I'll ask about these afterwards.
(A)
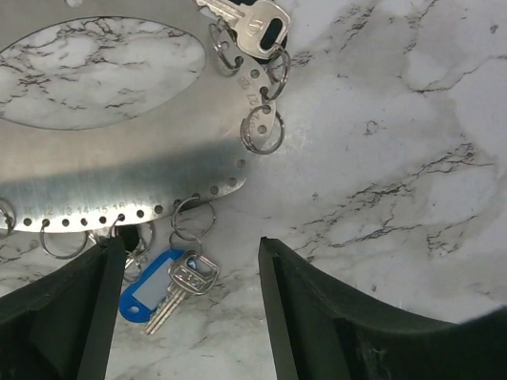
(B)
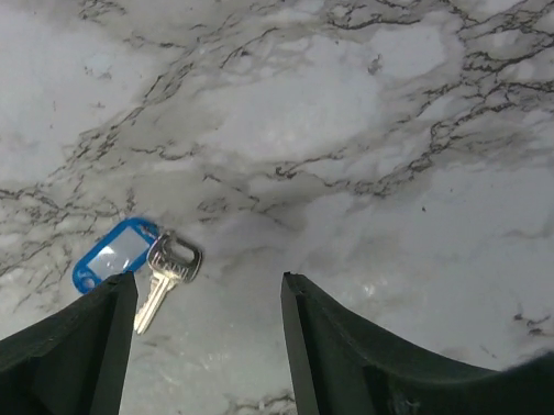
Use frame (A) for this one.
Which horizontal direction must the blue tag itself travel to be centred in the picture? right
